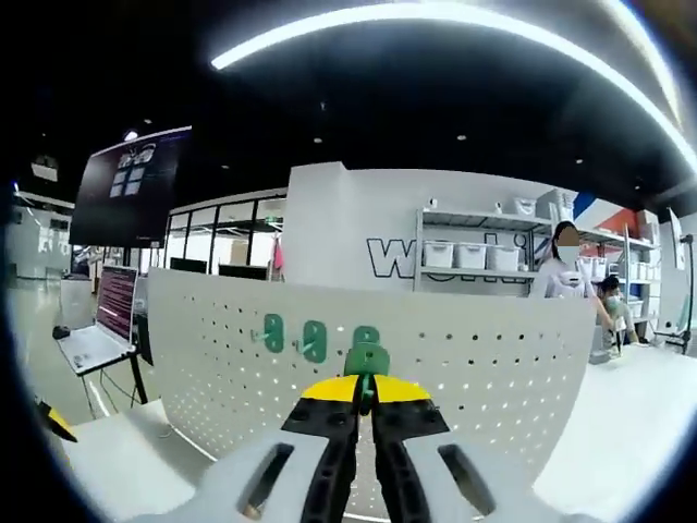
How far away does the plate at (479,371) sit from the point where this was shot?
Along the camera's viewing axis, the plate at (479,371) is 0.187 meters out.
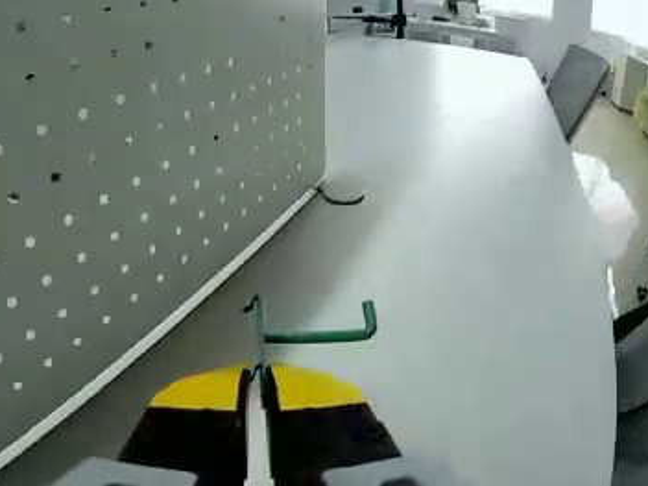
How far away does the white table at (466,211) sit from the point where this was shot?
Along the camera's viewing axis, the white table at (466,211) is 0.436 meters out.
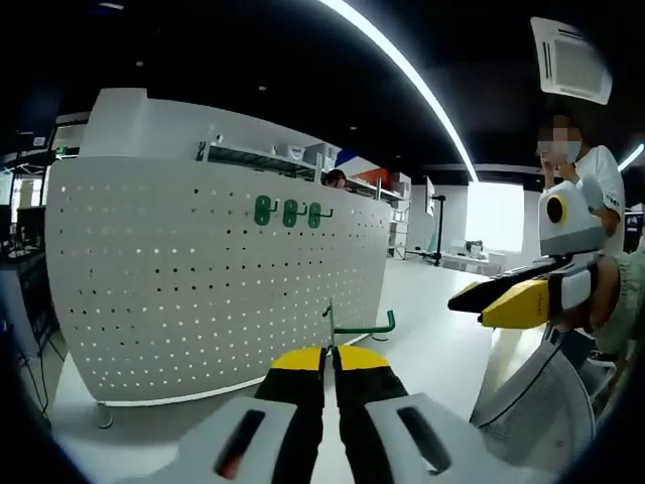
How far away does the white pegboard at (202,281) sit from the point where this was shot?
Along the camera's viewing axis, the white pegboard at (202,281) is 0.254 meters out.
